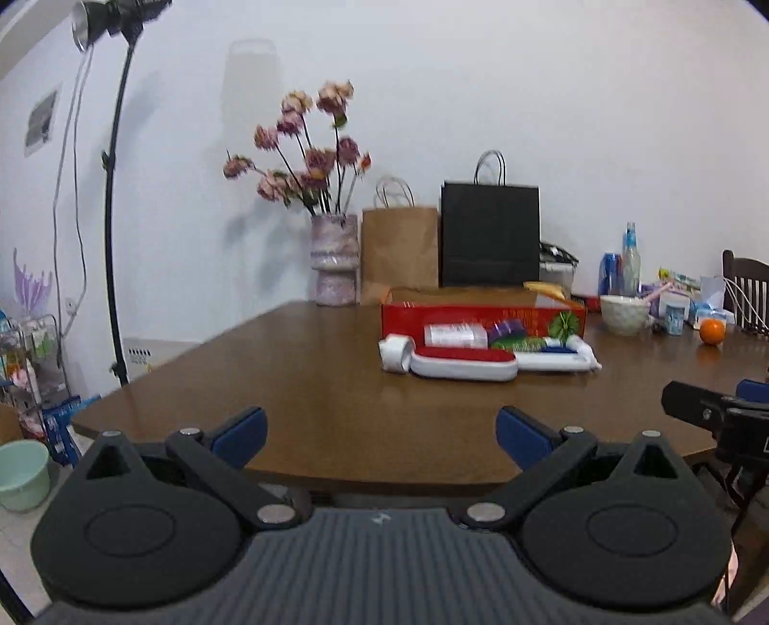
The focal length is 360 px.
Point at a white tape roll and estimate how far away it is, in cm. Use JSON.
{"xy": [395, 354], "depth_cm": 42.6}
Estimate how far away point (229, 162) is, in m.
0.818
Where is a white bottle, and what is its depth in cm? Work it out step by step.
Pixel: (454, 335)
Edges: (424, 334), (486, 336)
Size in the image = √((486 - 424)² + (336 - 334)²) = 62 px
Real size ≈ 8.5 cm
Distance from the camera = focal length × real size / size in the image = 360 × 8.5 / 62 = 49.4 cm
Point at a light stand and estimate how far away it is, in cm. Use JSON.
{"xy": [109, 240], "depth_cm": 73.1}
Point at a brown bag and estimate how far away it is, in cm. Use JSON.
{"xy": [399, 255], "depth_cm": 93.3}
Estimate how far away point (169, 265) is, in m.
1.083
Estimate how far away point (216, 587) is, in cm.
3.7
